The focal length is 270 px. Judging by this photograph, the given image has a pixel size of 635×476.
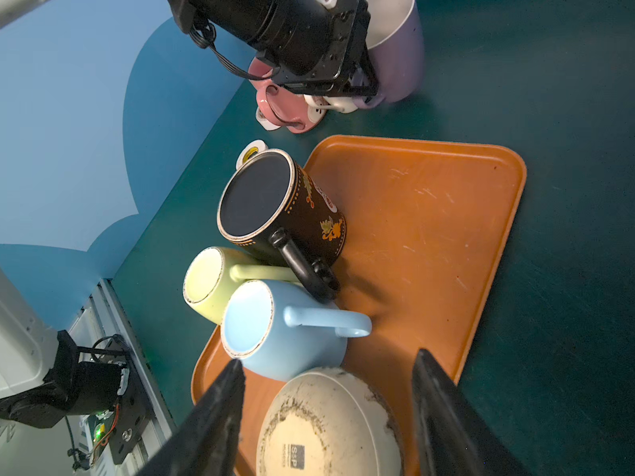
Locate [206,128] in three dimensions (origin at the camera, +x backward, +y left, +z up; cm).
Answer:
(-68.1, 29.1, 26.9)

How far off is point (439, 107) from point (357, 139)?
11.1 centimetres

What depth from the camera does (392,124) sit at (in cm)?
37.2

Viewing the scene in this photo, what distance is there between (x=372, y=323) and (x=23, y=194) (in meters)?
0.67

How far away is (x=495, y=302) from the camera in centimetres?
23.1

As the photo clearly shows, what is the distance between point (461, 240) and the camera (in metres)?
0.26

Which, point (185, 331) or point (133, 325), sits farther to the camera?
point (133, 325)

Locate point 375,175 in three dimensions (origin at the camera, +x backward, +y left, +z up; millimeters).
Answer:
(-347, -75, 77)

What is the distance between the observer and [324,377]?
7.71 inches

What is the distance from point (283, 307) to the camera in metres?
0.21

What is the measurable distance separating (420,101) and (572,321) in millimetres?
287

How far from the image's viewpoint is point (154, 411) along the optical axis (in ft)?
1.24

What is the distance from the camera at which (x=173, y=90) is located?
0.61 m

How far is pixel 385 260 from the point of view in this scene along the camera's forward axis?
0.961ft

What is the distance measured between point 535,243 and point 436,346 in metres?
0.12
